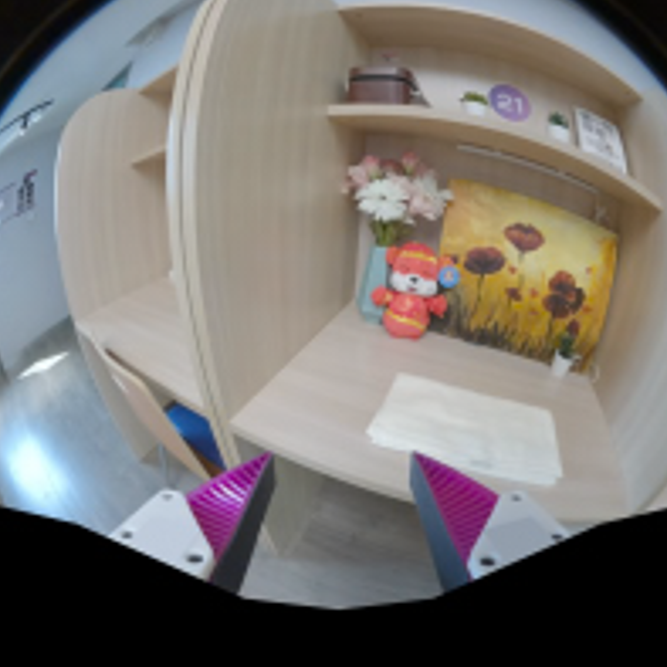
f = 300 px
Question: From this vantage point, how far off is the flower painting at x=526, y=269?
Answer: 23.0 in

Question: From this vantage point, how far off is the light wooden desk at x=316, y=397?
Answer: 20.0 in

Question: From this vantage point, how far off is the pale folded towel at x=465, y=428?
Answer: 17.0 in

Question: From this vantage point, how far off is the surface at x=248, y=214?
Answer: 14.8 in

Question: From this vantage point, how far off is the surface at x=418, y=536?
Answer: 35.3 in

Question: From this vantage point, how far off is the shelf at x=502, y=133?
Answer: 14.3 in

